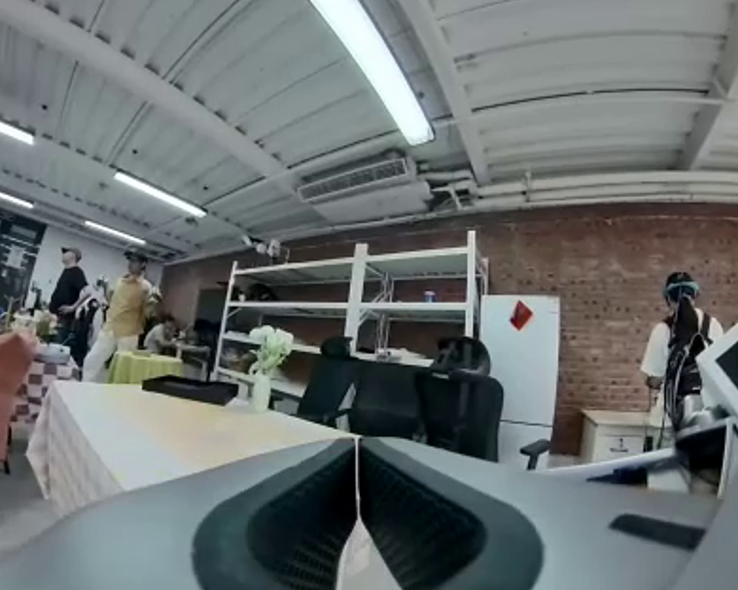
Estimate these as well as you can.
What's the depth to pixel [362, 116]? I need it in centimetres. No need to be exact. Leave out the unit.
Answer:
215
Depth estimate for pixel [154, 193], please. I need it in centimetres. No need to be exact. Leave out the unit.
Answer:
272
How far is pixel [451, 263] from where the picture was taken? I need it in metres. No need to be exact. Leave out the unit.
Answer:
2.36
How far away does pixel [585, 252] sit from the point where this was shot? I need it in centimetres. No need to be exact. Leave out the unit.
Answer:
219
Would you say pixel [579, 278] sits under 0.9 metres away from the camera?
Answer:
No
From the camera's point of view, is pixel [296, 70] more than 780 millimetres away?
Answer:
Yes
